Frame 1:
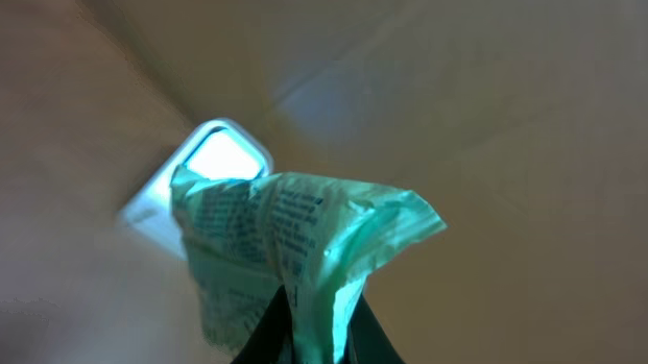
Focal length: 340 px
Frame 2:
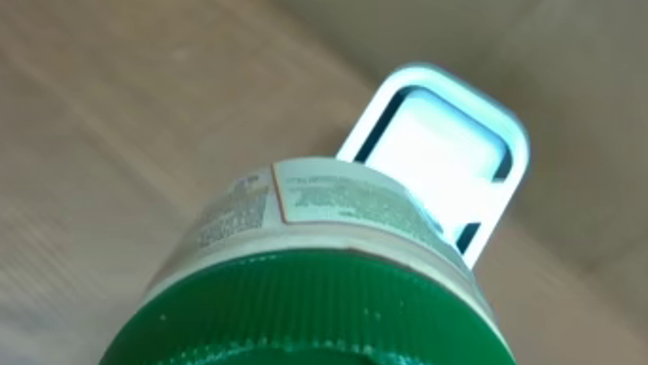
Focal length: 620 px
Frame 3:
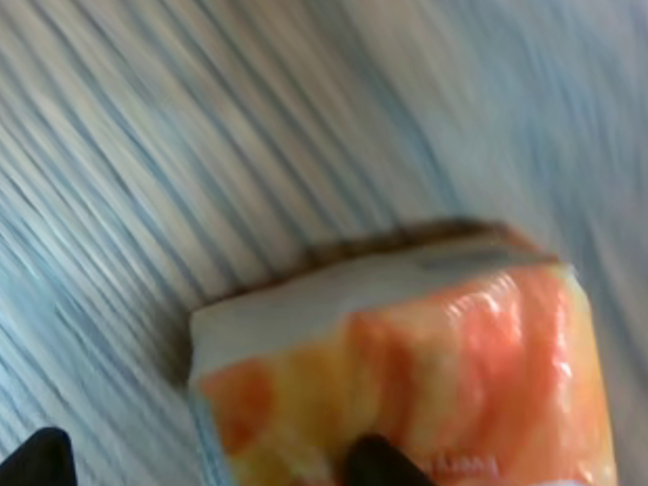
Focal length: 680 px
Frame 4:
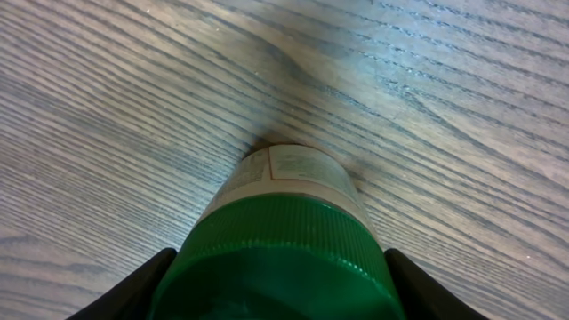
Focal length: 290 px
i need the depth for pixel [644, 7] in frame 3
4.0 inches.
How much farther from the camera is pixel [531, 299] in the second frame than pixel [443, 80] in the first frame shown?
3.0 inches.
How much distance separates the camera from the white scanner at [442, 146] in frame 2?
12.4 inches.
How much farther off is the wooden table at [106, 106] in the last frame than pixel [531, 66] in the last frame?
1.0 inches.
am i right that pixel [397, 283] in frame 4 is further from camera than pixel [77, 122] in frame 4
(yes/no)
No.
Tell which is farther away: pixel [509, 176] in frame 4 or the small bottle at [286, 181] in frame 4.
Pixel [509, 176] in frame 4.
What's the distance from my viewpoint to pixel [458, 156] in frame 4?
5.3 inches.
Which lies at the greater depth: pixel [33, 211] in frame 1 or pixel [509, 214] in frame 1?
Pixel [509, 214] in frame 1.
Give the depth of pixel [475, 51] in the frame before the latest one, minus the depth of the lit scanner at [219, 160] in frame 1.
-9.4 inches.
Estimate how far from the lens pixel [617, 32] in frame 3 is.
4.0 inches.
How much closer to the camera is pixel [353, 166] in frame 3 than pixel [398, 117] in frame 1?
9.5 inches.
